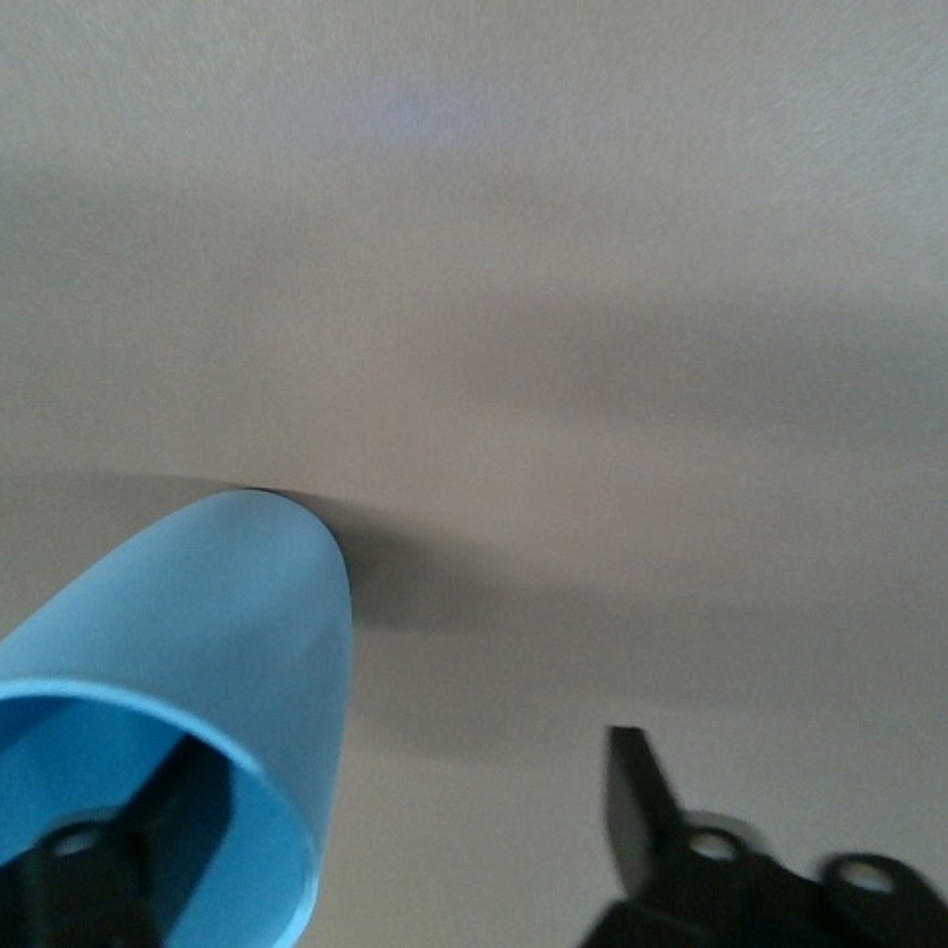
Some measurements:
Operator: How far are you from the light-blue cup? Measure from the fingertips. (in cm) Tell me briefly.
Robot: Something like 5.4 cm.
